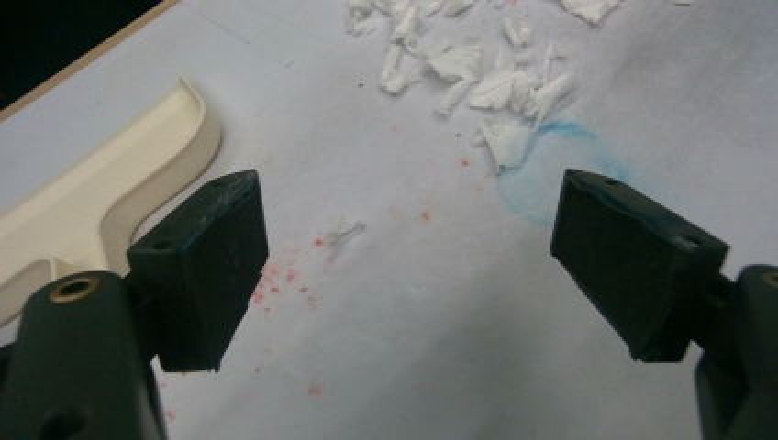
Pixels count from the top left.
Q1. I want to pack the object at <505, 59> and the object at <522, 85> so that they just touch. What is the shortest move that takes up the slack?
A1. 10 mm

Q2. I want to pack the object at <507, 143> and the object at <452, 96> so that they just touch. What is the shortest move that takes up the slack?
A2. 20 mm

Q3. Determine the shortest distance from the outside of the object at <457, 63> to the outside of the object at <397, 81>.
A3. 9 mm

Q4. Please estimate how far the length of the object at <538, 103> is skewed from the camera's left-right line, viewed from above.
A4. 43°

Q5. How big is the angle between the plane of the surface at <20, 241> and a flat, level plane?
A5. 4°

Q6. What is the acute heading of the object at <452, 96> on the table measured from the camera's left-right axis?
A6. 52°

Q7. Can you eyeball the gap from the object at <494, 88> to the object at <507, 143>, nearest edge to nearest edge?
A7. 10 mm

